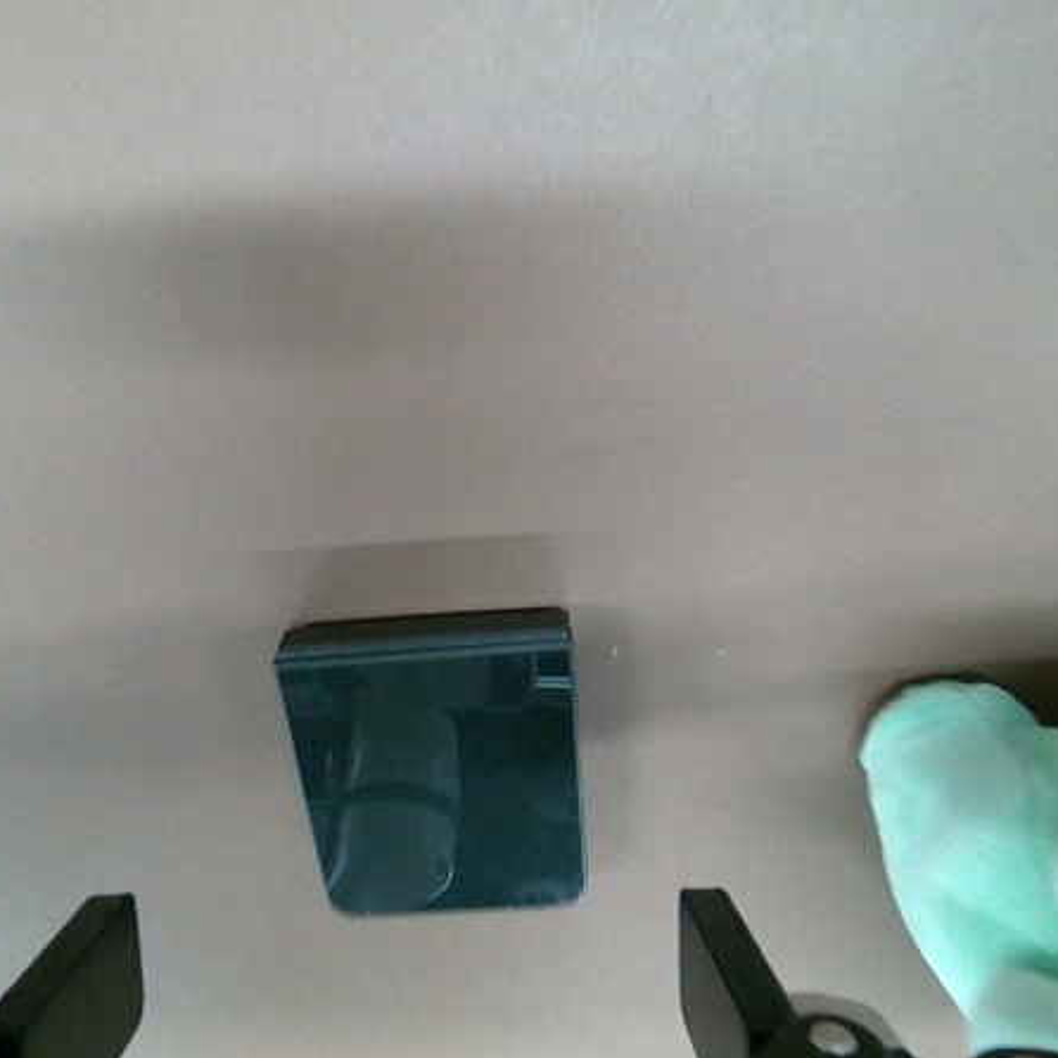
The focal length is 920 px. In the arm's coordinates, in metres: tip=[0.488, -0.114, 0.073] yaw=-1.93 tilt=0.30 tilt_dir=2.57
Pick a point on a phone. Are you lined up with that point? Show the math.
Phone: at (430, 757)
Where the gripper would land: (441, 706)
Offset right in the picture: about -0.003 m
Offset up in the picture: about -0.015 m
Picture right, in the arm's axes = (cos(yaw), sin(yaw)) = (cos(-1.93), sin(-1.93)) = (-0.352, -0.936)
Picture up, in the arm's axes = (-sin(yaw), cos(yaw)) = (0.936, -0.352)
Move = offset right * picture right + offset up * picture up = -0.003 * (-0.352, -0.936) + (-0.015) * (0.936, -0.352) = (-0.013, 0.008) m
Goal = tip + move = (0.488, -0.114) + (-0.013, 0.008) = (0.475, -0.106) m
Length of the move = sqrt((-0.013)^2 + 0.008^2) = 0.015 m
Lined up (within 0.02 m)? 0.015 < 0.02, so yes
